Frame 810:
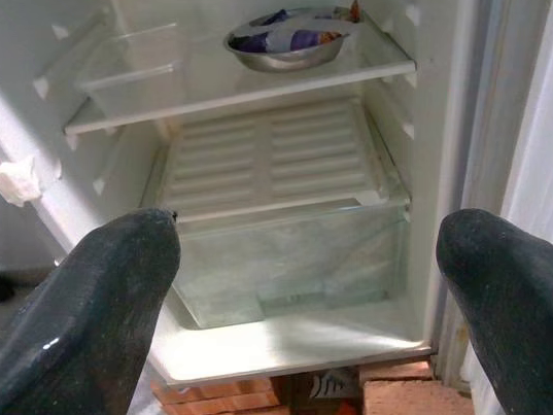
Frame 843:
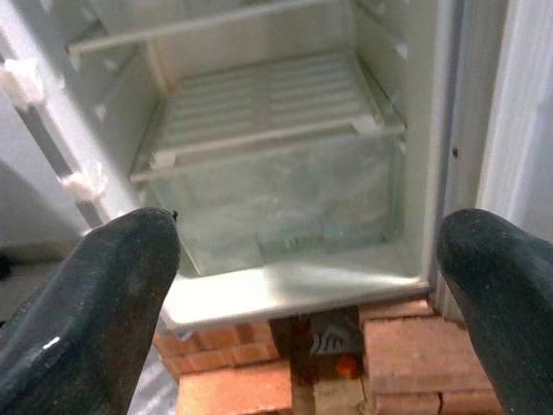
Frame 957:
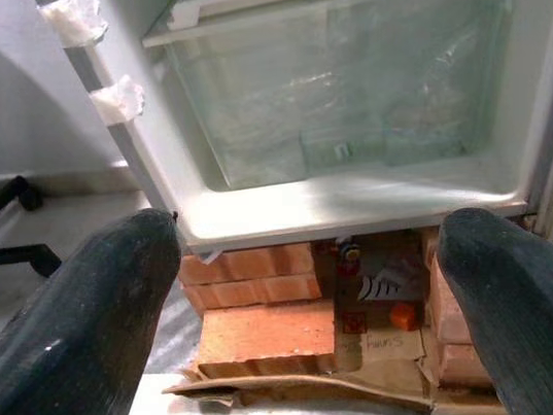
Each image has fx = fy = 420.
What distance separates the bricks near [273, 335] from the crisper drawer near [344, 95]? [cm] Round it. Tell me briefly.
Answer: About 36 cm apart.
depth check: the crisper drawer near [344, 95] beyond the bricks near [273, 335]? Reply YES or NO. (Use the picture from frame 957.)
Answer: NO
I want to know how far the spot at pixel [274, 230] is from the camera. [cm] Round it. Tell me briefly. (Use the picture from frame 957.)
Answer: Maybe 52 cm.
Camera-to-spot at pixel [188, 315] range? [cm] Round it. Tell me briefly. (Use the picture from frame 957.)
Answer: Looks like 76 cm.
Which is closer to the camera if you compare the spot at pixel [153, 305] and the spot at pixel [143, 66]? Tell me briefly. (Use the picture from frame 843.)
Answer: Pretty sure it's the spot at pixel [153, 305].
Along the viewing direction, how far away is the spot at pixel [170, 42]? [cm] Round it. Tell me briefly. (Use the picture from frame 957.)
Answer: Maybe 45 cm.
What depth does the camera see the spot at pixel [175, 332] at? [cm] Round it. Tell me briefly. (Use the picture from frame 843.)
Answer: I'd estimate 67 cm.
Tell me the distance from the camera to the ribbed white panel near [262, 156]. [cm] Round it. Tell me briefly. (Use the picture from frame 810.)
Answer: The ribbed white panel near [262, 156] sits about 62 cm away.
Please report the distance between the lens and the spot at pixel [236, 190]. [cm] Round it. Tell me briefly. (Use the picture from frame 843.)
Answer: Its depth is about 61 cm.
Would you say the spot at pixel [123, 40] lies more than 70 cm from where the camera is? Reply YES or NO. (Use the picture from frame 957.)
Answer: NO
